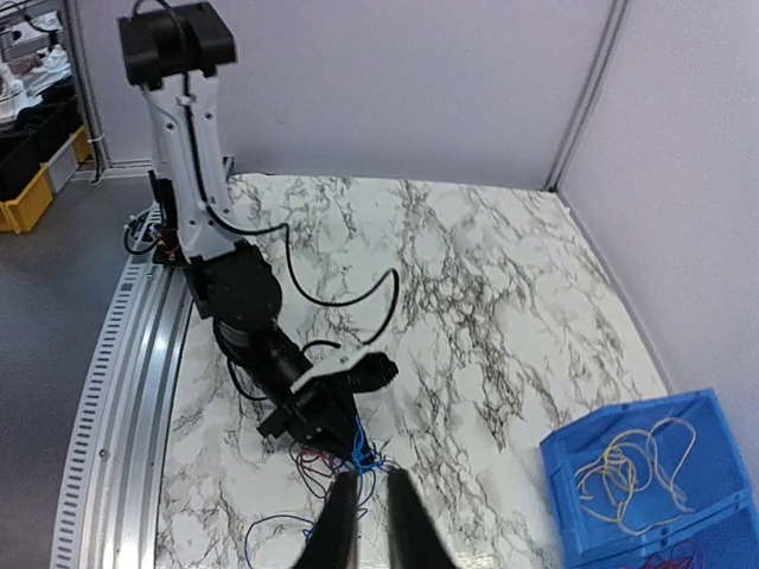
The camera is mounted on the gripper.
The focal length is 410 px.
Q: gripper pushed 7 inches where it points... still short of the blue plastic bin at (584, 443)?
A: yes
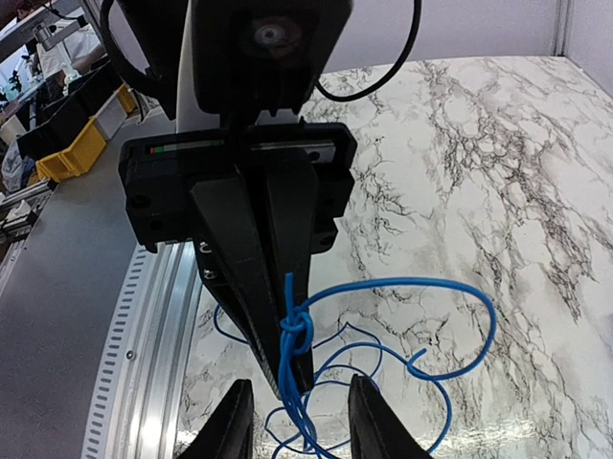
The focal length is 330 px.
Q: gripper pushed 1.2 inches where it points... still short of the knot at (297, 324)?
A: no
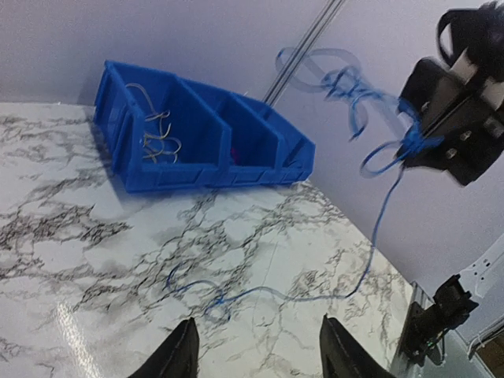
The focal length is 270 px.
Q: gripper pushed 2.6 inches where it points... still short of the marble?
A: yes
